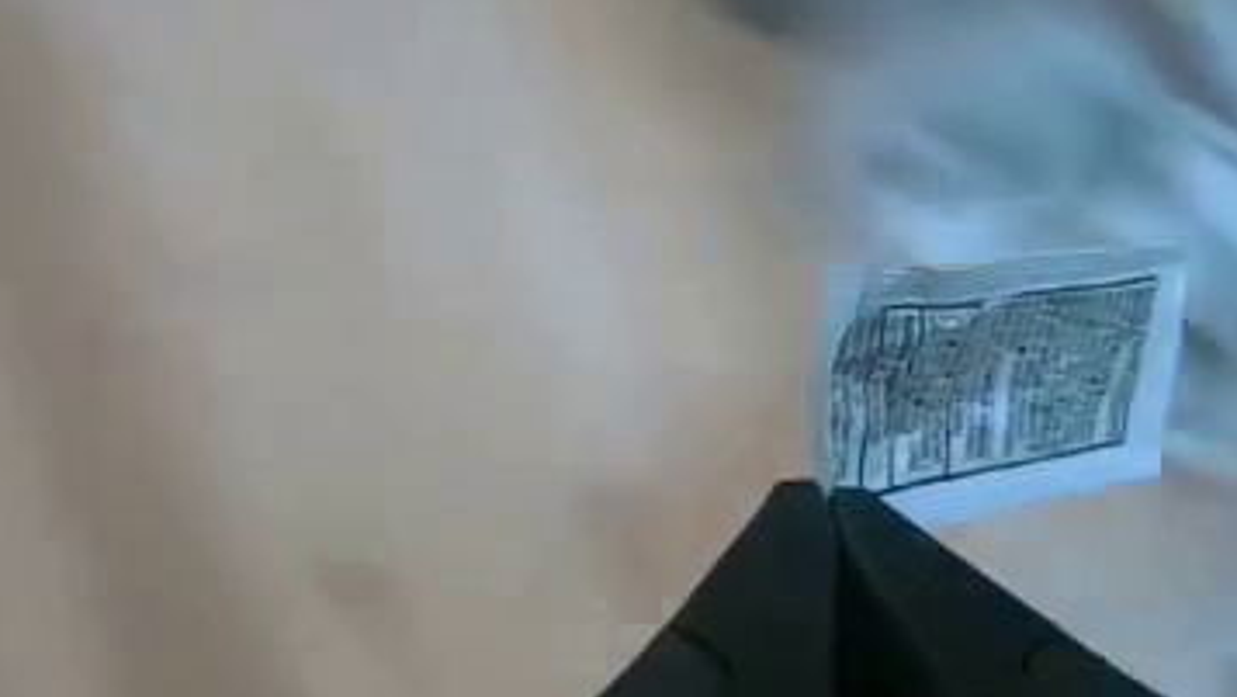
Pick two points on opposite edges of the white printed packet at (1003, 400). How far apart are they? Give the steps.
True size ≈ 5.7 cm
Edges: (993, 264), (1011, 503)
Apparent size = sqrt((1011 - 993)^2 + (503 - 264)^2) = 240 px
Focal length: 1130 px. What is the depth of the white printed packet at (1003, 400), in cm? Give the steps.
Distance from the camera = focal length * true size / apparent size = 1130 * 5.7 / 240 = 26.8 cm
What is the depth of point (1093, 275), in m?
0.274
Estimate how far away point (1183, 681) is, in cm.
26.6
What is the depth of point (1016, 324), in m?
0.271
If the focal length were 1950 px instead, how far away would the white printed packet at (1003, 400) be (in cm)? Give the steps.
Distance from the camera = focal length * true size / apparent size = 1950 * 5.7 / 240 = 46.3 cm
